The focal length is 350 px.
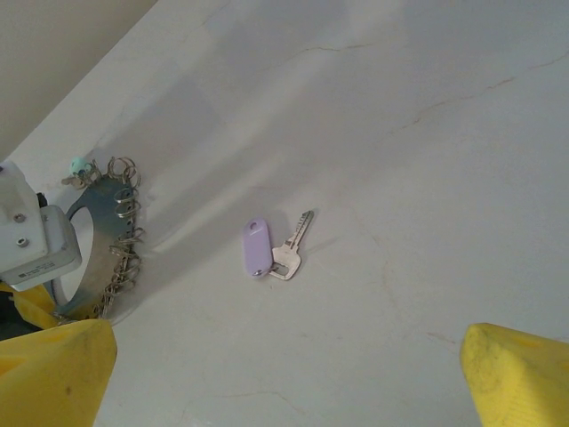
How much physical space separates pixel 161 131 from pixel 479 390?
378mm

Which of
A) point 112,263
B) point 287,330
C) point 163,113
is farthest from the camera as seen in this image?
point 163,113

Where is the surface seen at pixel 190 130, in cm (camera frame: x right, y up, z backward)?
(-9.6, 8.7, -36.5)

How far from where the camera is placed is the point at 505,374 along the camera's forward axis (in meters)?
0.077

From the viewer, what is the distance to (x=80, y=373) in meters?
0.081

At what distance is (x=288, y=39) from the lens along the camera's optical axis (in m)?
0.378

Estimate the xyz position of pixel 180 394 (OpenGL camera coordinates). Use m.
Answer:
(-0.064, -0.114, -0.219)

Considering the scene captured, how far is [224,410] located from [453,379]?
127 millimetres

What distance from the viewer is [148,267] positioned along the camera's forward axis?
0.946 feet

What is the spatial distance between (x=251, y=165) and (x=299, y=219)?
0.076 metres

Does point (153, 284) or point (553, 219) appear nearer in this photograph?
point (553, 219)

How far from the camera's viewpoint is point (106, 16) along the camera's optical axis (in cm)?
65.8

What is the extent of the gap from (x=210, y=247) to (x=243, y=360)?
3.60 inches

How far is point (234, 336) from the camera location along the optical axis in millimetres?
225

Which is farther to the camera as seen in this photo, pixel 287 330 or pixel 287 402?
pixel 287 330

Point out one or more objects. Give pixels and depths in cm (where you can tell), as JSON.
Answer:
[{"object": "lilac tag", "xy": [255, 248], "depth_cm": 24.7}, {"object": "silver key", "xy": [291, 251], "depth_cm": 23.8}, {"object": "ring plate", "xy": [100, 240]}]

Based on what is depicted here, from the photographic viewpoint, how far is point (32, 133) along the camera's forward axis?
54.1 cm

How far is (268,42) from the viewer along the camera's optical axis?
39.1cm
